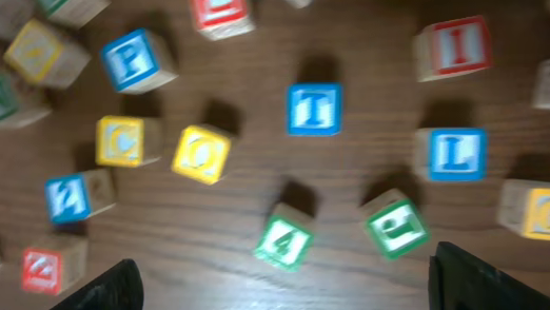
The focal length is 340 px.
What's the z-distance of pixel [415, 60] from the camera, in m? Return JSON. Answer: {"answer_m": 0.224}
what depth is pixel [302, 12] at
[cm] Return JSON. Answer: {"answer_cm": 23.0}
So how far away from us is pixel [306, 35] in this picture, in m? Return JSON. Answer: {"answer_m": 0.232}
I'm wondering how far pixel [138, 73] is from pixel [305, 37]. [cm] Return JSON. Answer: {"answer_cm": 11.2}
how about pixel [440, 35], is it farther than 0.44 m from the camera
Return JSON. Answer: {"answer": false}
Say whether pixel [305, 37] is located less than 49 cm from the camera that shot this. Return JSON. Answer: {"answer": true}
